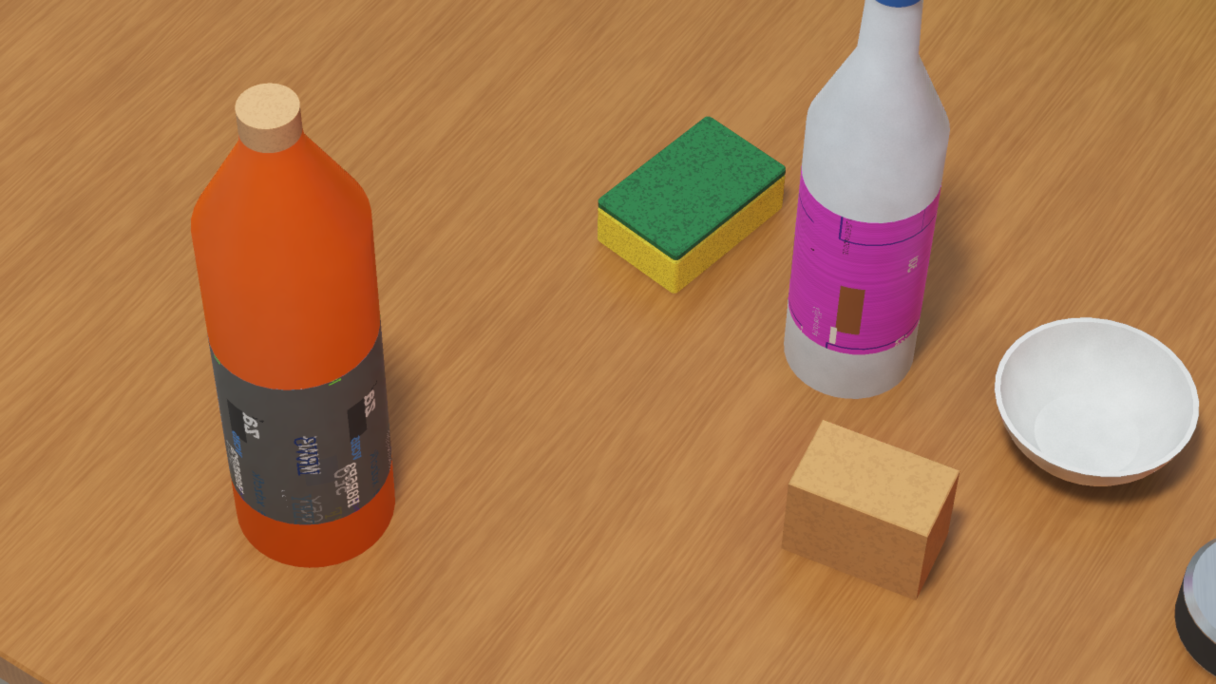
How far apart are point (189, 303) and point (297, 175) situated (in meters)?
0.336

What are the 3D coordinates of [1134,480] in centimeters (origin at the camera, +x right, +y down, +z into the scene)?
(28.9, 7.6, 144.5)

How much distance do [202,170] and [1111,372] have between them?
564 millimetres

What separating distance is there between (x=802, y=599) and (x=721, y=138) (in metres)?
0.316

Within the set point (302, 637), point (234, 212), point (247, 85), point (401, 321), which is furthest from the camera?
point (247, 85)

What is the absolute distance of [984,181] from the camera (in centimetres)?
162.3

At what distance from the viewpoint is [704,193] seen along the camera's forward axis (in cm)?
156.5

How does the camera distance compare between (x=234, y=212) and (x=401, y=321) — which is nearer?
(x=234, y=212)

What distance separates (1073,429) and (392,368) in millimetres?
392

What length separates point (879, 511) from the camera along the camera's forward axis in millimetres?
1387

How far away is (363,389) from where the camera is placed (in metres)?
1.342

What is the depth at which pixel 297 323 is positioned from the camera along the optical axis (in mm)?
1275

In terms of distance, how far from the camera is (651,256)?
1.553 metres

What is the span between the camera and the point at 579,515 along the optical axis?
1.457 meters

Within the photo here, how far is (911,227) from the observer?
1.408m

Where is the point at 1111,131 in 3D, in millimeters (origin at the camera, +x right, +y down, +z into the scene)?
(316, -132, 1653)

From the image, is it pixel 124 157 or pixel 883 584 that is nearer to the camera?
pixel 883 584

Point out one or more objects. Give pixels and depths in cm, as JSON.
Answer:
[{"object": "bottle", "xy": [295, 339], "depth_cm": 128.4}, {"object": "sponge", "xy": [691, 203], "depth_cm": 155.9}]
